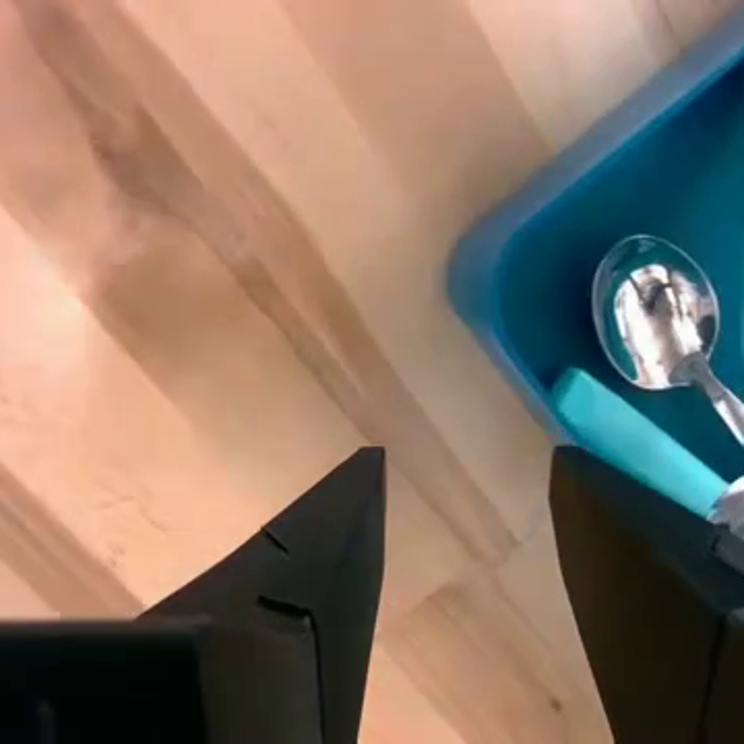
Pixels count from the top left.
With the camera held level facing north, which way from centre lies the blue bin located at (652,178), west or east?
[a] west [b] east
Answer:
[b] east
Starting from the centre of the picture, which direction leads toward the teal handle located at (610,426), left or right?
[a] left [b] right
Answer:
[b] right
